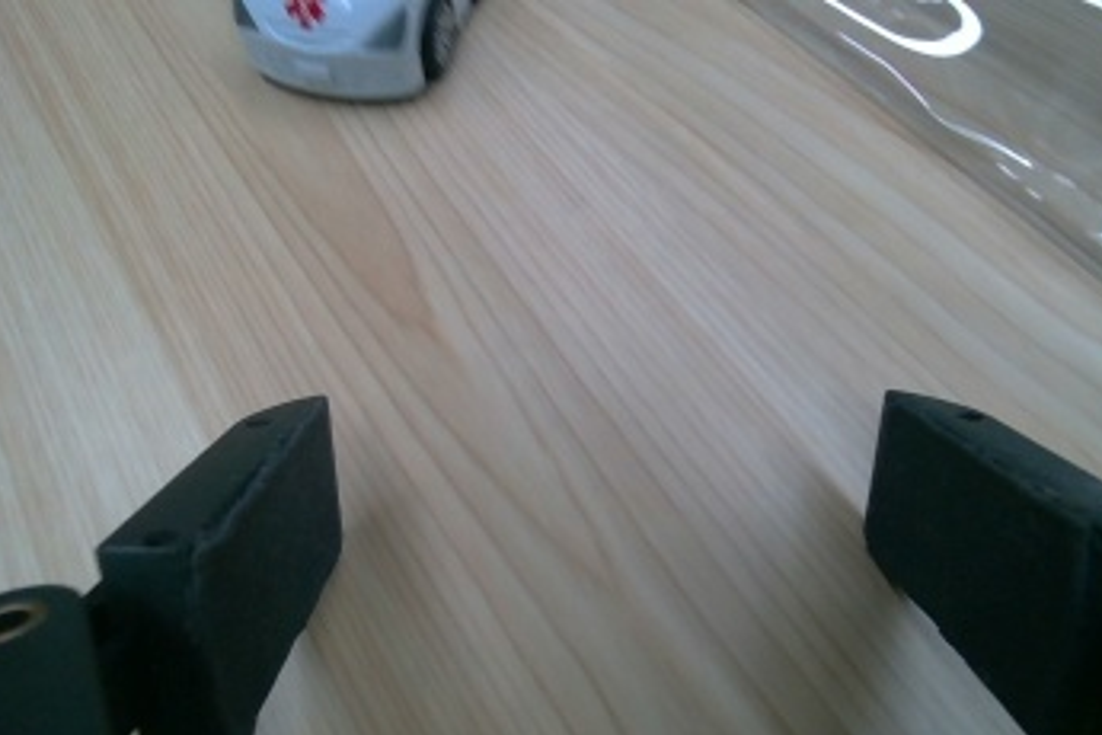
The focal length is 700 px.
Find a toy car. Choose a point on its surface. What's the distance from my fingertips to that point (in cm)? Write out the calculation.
Where the fingertips would meet: pixel (600, 423), depth ≈ 11.2 cm
Toy car: pixel (346, 39), depth ≈ 13.5 cm
Ahead = object depth - fingertip depth = 13.5 - 11.2 = 2.3 cm
Right of the fingertips ≈ -4.8 cm
Down from the fingertips ≈ -7.4 cm
Straight-line distance = √(ahead² + right² + down²) = √(2.3² + (-4.8)² + (-7.4)²) = 9.1 cm
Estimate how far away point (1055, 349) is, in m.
0.118
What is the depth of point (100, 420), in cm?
11.2
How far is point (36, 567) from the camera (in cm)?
10.1
